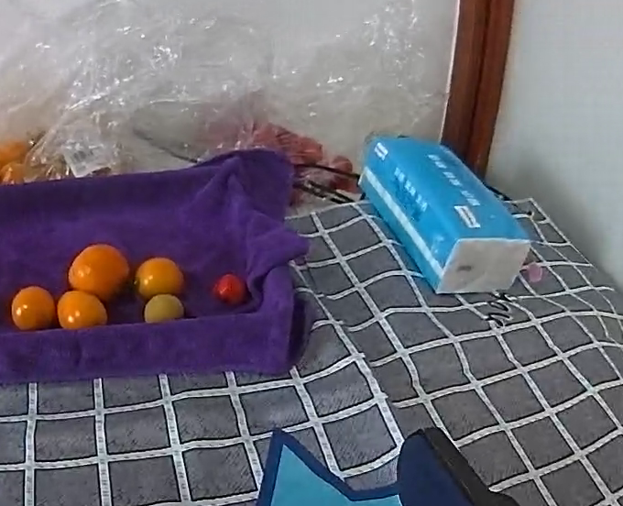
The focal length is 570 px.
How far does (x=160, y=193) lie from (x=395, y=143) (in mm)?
220

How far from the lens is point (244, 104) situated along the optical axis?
19.85 inches

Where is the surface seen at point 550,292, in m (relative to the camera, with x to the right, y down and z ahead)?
(0.221, 0.034, 0.485)

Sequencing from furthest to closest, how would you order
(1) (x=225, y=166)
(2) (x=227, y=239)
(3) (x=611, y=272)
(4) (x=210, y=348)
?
(3) (x=611, y=272), (1) (x=225, y=166), (2) (x=227, y=239), (4) (x=210, y=348)

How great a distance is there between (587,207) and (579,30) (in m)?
0.194

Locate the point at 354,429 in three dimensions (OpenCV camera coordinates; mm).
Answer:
(29, 104, 327)

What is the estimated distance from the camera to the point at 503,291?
0.471 m

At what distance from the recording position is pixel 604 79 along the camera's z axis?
0.534 m

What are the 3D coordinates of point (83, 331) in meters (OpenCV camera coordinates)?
(-0.137, 0.048, 0.321)

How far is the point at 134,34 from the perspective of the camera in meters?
0.445

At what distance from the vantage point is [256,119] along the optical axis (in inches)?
20.97

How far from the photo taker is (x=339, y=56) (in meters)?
0.614

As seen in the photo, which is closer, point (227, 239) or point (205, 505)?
point (205, 505)

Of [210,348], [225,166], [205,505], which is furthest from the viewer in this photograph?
[225,166]

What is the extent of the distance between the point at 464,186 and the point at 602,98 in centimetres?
23.0

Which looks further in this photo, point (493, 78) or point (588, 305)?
point (493, 78)

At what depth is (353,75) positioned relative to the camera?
0.598 meters

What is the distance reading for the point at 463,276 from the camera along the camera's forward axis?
44.0 cm

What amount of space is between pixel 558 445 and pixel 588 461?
2.5 centimetres

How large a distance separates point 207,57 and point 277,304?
8.59 inches

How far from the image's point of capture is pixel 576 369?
386 mm

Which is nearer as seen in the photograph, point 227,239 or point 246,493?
point 246,493

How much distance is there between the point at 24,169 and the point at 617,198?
62.0 centimetres
